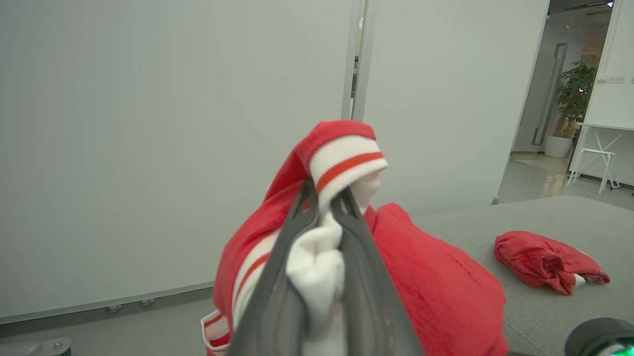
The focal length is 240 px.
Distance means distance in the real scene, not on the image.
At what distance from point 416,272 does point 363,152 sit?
5.7cm

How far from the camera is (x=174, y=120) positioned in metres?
0.589

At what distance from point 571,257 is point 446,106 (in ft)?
2.237

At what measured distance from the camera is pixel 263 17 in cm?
60.9

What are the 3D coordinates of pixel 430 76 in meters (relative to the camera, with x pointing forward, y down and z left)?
(0.889, -0.346, -0.415)

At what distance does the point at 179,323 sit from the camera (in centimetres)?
67.7

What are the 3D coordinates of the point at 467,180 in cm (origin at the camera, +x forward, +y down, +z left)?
(115.7, 5.1, -71.8)

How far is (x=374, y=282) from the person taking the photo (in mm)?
63

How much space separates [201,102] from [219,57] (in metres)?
0.120

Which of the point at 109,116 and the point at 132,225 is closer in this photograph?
the point at 109,116

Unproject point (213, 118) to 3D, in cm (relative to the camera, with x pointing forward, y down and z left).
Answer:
(62.5, -13.4, 26.9)

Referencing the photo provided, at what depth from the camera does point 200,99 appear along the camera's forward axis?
23.66 inches

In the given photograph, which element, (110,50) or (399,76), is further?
(399,76)

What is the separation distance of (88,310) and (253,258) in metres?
0.956

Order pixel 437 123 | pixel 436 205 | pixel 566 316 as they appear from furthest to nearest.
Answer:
pixel 436 205 → pixel 437 123 → pixel 566 316

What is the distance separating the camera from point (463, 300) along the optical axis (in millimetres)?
96

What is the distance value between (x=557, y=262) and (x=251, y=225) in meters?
0.541

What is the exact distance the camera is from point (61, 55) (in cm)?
46.6

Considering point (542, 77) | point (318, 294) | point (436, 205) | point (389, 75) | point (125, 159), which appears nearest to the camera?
point (318, 294)

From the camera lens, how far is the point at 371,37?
0.751 meters

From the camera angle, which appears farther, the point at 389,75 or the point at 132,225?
the point at 389,75

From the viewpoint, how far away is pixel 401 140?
0.913 metres

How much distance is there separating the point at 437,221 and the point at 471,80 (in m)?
0.680
